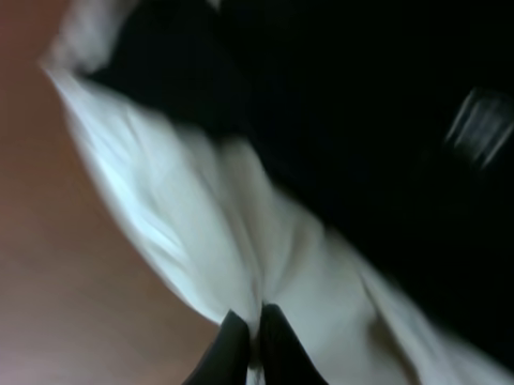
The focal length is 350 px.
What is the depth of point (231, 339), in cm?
7.0
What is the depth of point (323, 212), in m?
0.180
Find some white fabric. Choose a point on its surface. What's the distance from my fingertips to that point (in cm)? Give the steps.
Where the fingertips would meet: pixel (260, 318), depth ≈ 9.5 cm
White fabric: pixel (235, 245), depth ≈ 17.8 cm
Ahead = object depth − fingertip depth = 17.8 − 9.5 = 8.3 cm
Right of the fingertips ≈ -1.3 cm
Down from the fingertips ≈ -0.7 cm
Straight-line distance = √(ahead² + right² + down²) = √(8.3² + (-1.3)² + (-0.7)²) = 8.4 cm
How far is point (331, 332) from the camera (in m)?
0.163
